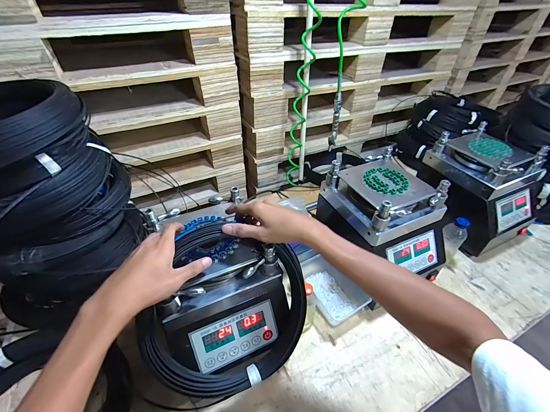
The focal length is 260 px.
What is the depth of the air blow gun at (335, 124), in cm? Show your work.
Edge pixels: (340, 91), (330, 150)
Real size ≈ 19.5 cm
Apparent size = √((340 − 330)² + (150 − 91)²) = 60 px
Distance = focal length × real size / apparent size = 260 × 19.5 / 60 = 84.5 cm
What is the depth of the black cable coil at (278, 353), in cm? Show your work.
Edge pixels: (135, 318), (305, 318)
Real size ≈ 29.0 cm
Apparent size = 305 − 135 = 170 px
Distance = focal length × real size / apparent size = 260 × 29.0 / 170 = 44.4 cm
